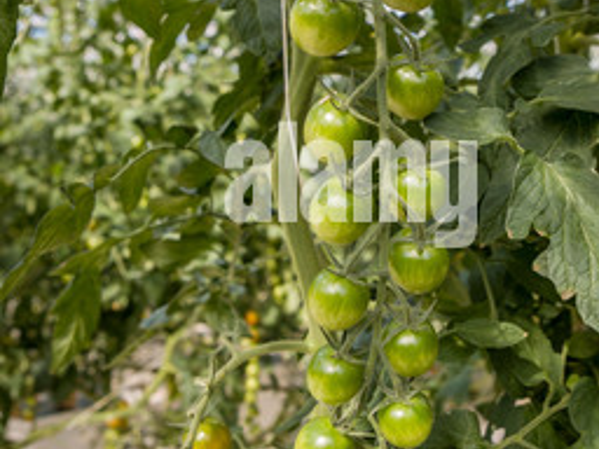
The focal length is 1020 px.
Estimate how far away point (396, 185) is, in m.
0.429
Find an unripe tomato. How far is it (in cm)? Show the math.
Location: (324, 24)
Edge pixels: (291, 15), (356, 31)
Apparent size = √((356 - 291)² + (31 - 15)²) = 67 px
Physical size ≈ 2.9 cm
Depth = focal length · physical size / apparent size = 1020 · 2.9 / 67 = 44.1 cm
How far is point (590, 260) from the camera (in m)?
0.426
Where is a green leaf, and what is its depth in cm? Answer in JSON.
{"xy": [590, 256], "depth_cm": 42.7}
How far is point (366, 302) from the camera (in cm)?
43.7
